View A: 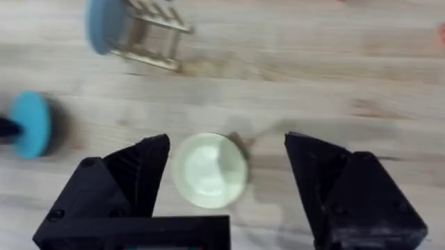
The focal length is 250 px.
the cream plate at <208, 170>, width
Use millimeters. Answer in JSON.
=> {"estimate_mm": 123}
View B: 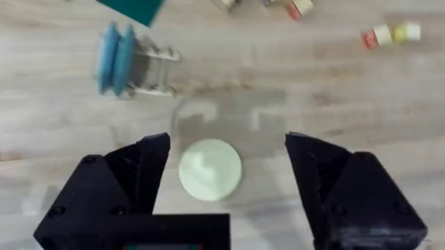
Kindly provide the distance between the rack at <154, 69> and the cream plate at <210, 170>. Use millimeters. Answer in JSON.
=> {"estimate_mm": 211}
